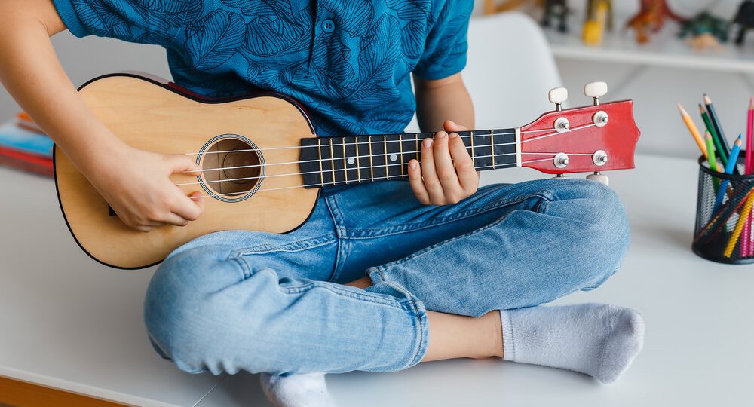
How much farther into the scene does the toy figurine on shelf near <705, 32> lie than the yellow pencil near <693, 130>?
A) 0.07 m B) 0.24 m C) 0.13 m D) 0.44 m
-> D
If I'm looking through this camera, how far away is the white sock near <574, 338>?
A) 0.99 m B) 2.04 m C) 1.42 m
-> A
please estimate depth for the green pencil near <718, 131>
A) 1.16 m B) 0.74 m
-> A
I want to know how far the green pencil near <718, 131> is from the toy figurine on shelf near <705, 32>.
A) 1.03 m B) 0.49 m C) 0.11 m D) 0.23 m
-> B
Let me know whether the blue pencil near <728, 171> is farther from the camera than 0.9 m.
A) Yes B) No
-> A
